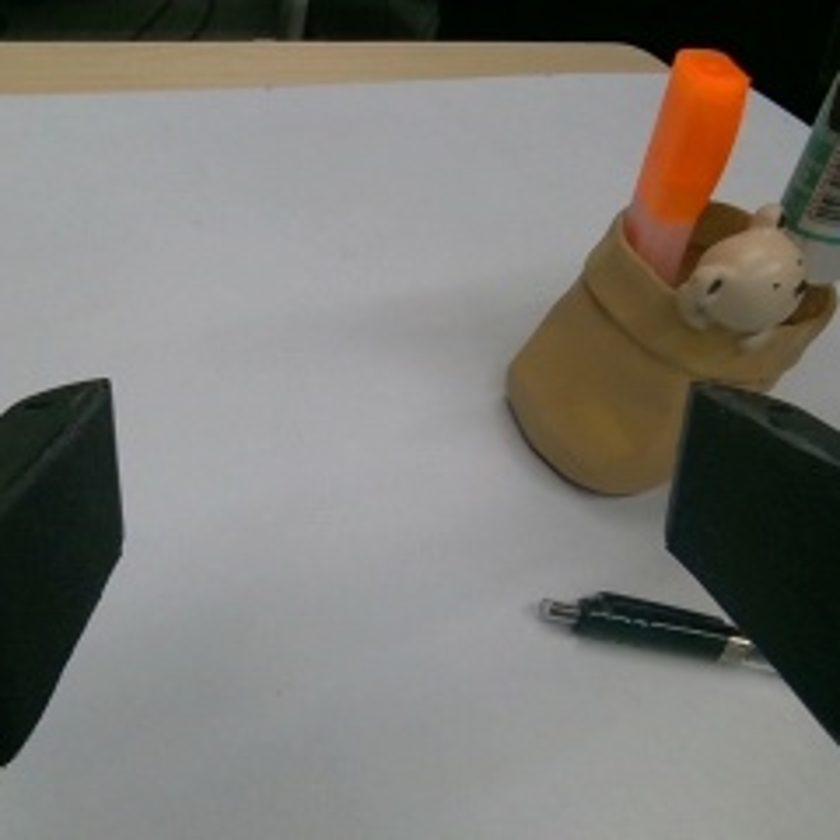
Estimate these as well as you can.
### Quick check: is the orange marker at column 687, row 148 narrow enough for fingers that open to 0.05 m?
yes

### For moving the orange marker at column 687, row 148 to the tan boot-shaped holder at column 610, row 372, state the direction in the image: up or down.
down

